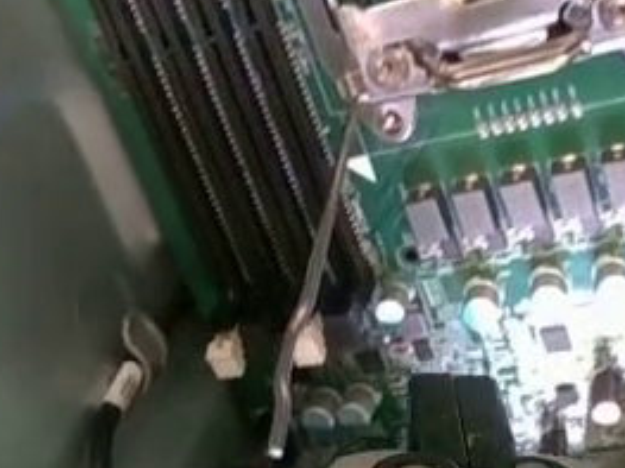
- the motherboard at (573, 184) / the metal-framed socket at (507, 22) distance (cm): 3.6
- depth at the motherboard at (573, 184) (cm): 18.3
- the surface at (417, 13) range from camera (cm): 17.5
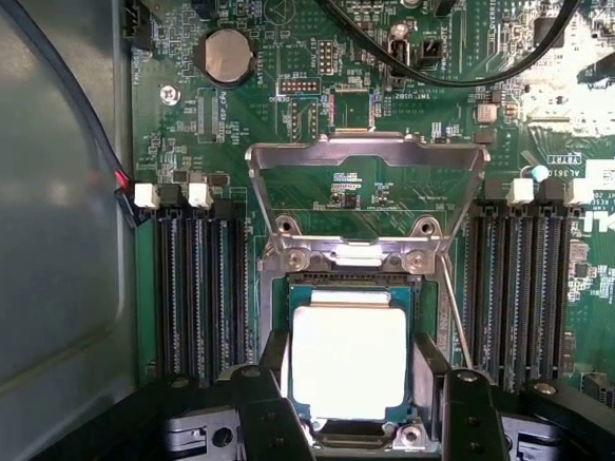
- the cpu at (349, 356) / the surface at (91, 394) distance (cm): 9.5
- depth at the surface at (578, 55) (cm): 15.4
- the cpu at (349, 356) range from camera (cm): 14.1
